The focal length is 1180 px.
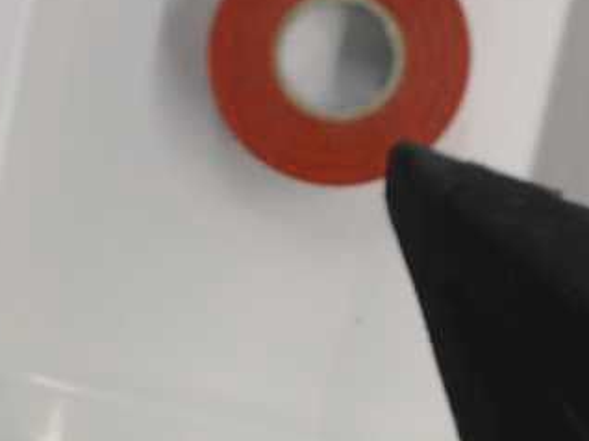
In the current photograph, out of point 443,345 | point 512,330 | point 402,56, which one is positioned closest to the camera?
point 512,330

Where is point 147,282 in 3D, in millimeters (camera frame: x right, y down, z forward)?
(-46, 19, 366)

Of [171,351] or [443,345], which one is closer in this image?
[443,345]

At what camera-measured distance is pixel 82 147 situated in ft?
1.184

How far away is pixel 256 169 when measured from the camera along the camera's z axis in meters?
0.361

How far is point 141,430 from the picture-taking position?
0.366 meters

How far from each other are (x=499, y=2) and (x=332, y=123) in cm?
6.5

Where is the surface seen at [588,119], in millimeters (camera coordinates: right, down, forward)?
(86, -30, 359)

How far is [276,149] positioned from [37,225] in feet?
0.274

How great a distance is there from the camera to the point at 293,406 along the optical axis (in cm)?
37.1

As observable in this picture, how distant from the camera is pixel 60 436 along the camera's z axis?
0.353m

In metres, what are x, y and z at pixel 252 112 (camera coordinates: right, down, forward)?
(-0.012, -0.031, 0.333)

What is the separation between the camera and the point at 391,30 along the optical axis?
33.3cm

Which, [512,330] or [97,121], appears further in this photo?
[97,121]

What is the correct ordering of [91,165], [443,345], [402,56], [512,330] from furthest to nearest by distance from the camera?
[91,165] > [402,56] > [443,345] > [512,330]

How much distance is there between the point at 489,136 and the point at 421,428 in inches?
3.61

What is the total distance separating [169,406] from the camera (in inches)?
14.56

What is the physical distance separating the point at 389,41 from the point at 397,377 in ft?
0.335

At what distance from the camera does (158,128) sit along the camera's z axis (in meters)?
0.360

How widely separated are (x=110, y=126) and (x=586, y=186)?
0.144 m

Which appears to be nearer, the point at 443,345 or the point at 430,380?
the point at 443,345

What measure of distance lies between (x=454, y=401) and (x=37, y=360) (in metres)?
0.247

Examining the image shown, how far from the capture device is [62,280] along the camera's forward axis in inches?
14.43
